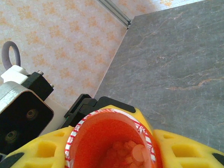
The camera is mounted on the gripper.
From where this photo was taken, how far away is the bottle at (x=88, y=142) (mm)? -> 85 millimeters
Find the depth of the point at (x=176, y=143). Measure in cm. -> 7.1 centimeters
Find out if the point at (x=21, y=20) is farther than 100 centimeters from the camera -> no
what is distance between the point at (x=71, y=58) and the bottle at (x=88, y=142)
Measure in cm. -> 67.5 centimeters
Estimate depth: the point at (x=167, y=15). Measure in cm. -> 56.8 centimeters
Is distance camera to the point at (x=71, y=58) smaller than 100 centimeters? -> yes
